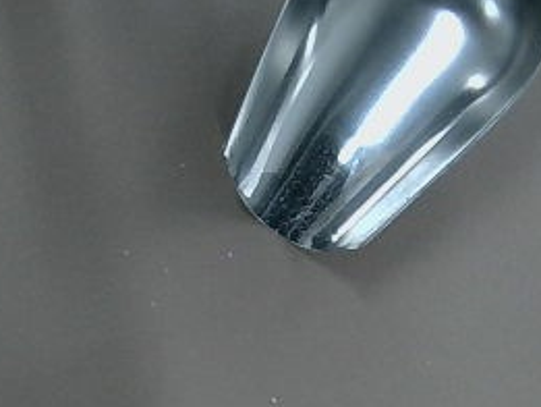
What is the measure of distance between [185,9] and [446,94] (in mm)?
117

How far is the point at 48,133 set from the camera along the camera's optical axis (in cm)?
41.1

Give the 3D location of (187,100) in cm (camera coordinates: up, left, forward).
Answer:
(4.3, 3.5, 41.2)

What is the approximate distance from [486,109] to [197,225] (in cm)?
12.3

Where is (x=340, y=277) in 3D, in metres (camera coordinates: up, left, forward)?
(-0.031, -0.029, 0.398)

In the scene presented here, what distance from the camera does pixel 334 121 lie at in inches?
15.16

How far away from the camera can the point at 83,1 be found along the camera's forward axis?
42.0 centimetres

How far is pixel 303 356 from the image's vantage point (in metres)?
0.394

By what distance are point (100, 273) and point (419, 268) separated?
133 mm

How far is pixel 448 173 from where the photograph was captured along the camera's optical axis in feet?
1.325

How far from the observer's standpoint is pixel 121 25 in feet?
1.370

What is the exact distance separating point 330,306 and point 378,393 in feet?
0.133

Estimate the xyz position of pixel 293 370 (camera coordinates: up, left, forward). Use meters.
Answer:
(-0.069, -0.010, 0.393)

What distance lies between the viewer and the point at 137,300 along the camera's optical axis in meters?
0.399

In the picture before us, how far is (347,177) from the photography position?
0.385m

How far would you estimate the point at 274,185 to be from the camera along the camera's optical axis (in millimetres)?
390

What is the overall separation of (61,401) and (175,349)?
53mm

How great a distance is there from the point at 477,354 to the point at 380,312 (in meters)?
0.042
